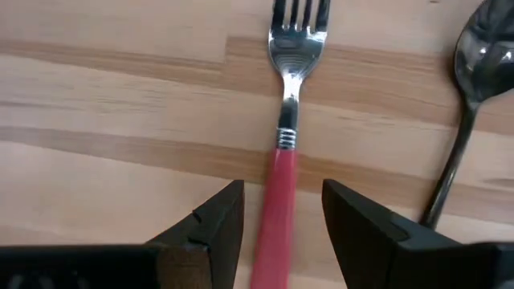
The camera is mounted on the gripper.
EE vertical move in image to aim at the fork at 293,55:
up
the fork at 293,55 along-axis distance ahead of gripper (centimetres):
4.1
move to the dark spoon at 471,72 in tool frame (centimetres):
right by 9.1; up by 4.5; forward by 3.2
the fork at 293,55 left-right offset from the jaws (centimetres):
right by 0.6
